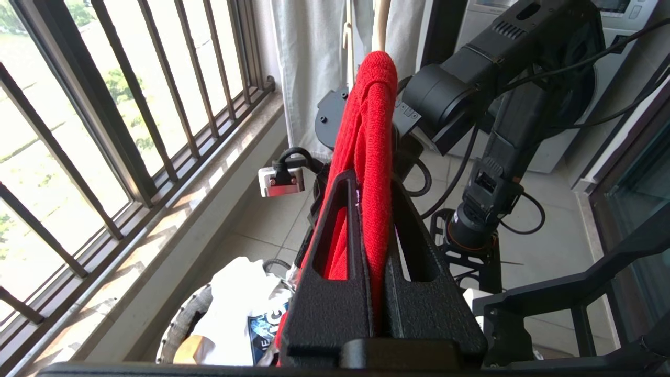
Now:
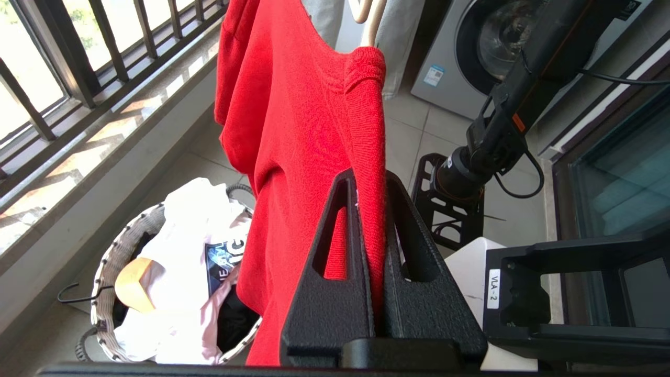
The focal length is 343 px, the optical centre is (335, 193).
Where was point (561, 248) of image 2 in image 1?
[529, 292]
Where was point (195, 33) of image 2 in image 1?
[229, 131]
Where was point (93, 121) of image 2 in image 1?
[151, 218]
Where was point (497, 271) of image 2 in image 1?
[481, 317]
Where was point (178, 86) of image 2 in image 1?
[218, 177]
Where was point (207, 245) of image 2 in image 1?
[249, 318]
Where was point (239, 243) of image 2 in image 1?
[278, 313]
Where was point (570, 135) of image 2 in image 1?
[599, 164]
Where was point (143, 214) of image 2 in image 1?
[194, 295]
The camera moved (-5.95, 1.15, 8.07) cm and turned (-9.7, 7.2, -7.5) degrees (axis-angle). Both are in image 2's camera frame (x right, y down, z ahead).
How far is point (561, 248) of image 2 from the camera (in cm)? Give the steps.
In image 1: (529, 292)
Lens distortion: small
Without the rotation = (529, 292) rotated by (9.7, -7.2, 7.5) degrees = (460, 247)
Shift in x = 460 − 561 = -101 px
Pixels from centre = 460 − 335 = 125 px
Depth = (focal length × move right − pixels from centre × move ahead) / shift = (343 × (-5.95) − 125 × 8.07) / (-101) = (-2040.85 − 1008.75) / (-101) = -3049.6 / (-101) = 30.2 cm
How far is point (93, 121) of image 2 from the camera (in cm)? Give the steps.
In image 1: (151, 218)
Lens distortion: small
Without the rotation = (151, 218) rotated by (9.7, -7.2, 7.5) degrees = (91, 130)
Shift in y = 130 − 121 = 9 px, too small to triangulate
Estimated depth ≈ 88.8 cm
